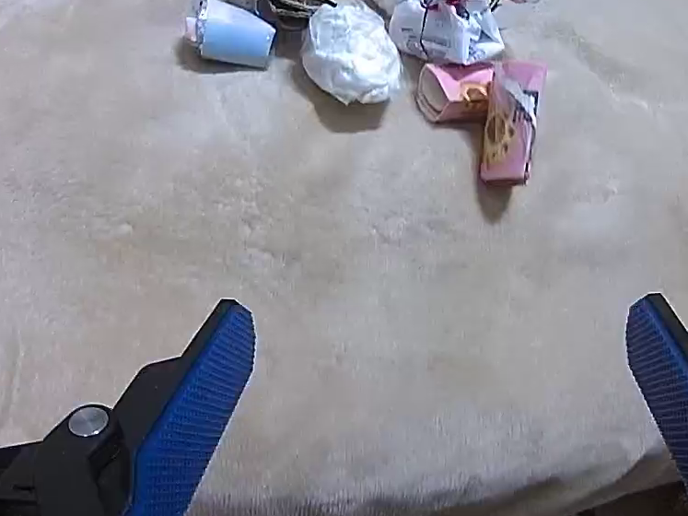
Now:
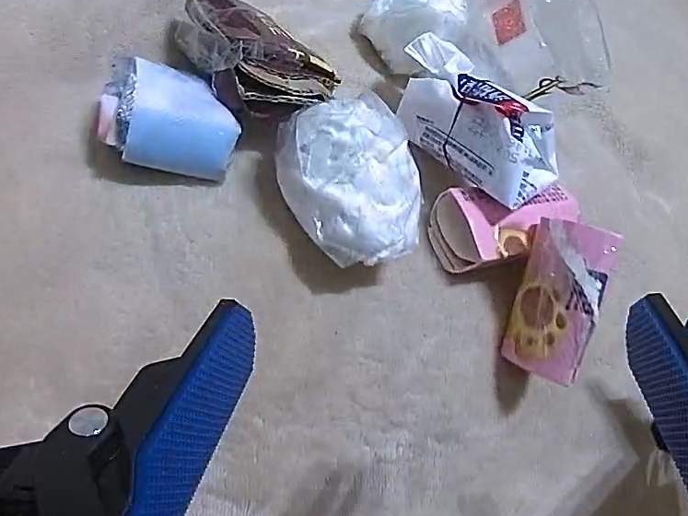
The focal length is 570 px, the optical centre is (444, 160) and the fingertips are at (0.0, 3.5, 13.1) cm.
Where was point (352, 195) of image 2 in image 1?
[348, 55]
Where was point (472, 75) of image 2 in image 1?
out of view
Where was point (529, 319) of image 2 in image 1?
[492, 140]
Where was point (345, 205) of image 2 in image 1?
[344, 61]
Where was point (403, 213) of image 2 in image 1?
[385, 66]
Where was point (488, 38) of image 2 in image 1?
out of view
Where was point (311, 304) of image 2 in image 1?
[330, 137]
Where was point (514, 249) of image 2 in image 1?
[475, 96]
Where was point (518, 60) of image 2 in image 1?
out of view
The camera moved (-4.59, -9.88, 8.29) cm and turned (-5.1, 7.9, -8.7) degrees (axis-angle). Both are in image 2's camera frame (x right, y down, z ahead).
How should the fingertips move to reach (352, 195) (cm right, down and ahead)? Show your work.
Match in image 1: (348, 55)
Lens distortion: small
Corrected for the turn = (348, 55) rotated by (5.1, -7.9, 8.7) degrees = (284, -23)
Shift in y = -23 - 195 = -218 px
Pixels from centre = -23 - 160 = -183 px
Depth = (focal length · move down - pixels from centre · move ahead) / shift = (570 · (-9.88) - (-183) · 8.29) / (-218) = (-5631.6 - (-1517.07)) / (-218) = -4114.53 / (-218) = 18.9 cm
Right of the camera = (x - centre x) · depth / focal length = (352 - 444) · 18.9 / 570 = -3.1 cm
Down from the camera = (y - centre y) · depth / focal length = (195 - 160) · 18.9 / 570 = 1.2 cm
Offset = (right, down, depth) - fingertips = (-3.1, 1.2, 18.9) - (0.0, 3.5, 13.1) = (-3.1, -2.3, 5.8) cm
Would the fingertips close on that exact spot? no
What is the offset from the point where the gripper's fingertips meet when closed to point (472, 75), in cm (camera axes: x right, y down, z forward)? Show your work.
Match in image 1: out of view, so can't triangulate
Depth ≈ 26.5 cm
Right of the camera = (x - centre x) · depth / focal length = (472 - 444) · 26.5 / 570 = 1.3 cm
Down from the camera = (y - centre y) · depth / focal length = (75 - 160) · 26.5 / 570 = -4.0 cm
Offset = (right, down, depth) - fingertips = (1.3, -4.0, 26.5) - (0.0, 3.5, 13.1) = (1.3, -7.5, 13.4) cm
Would the fingertips close on that exact spot? no
